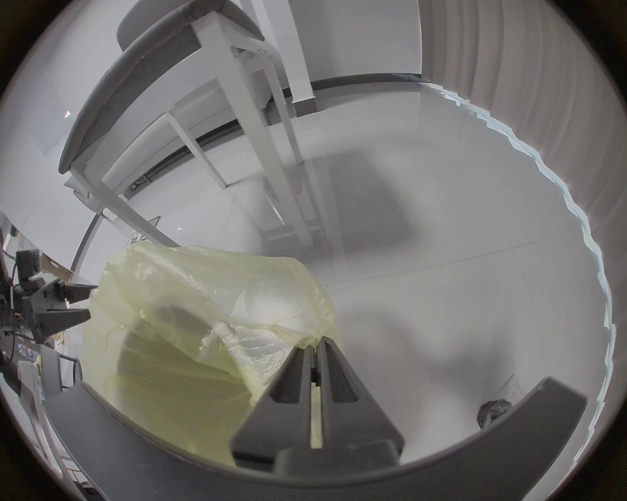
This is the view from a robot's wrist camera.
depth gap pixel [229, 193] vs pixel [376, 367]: 351 mm
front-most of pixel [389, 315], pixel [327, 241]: pixel [389, 315]
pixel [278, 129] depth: 824 mm
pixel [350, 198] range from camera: 449 mm
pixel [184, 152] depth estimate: 1136 mm
